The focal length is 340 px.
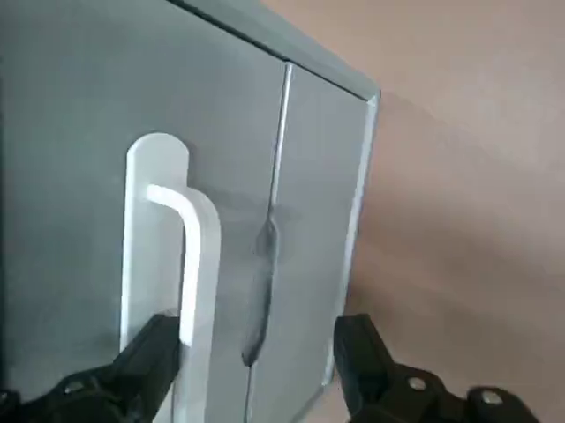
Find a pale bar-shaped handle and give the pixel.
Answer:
(190,256)

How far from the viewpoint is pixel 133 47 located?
128mm

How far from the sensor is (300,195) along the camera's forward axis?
0.26 m

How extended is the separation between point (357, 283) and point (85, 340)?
0.955 ft

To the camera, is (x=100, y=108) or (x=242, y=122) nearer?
(x=100, y=108)

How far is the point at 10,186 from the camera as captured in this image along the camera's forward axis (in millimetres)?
104

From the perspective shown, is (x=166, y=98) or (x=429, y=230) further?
(x=429, y=230)

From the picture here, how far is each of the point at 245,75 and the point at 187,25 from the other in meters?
0.04

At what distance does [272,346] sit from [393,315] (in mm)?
154

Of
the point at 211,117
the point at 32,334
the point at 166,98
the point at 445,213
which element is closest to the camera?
the point at 32,334

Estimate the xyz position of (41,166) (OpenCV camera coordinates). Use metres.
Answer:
(-0.079, -0.016, 0.110)

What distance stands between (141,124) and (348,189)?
0.759ft

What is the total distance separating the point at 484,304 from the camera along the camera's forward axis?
12.30 inches

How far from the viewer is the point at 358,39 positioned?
0.35 m

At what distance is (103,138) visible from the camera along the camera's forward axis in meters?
0.12

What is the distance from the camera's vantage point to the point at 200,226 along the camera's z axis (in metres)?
0.13

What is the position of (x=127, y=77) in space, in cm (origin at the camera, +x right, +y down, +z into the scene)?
(-6.0, -5.3, 12.9)

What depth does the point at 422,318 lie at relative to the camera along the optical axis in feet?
1.13
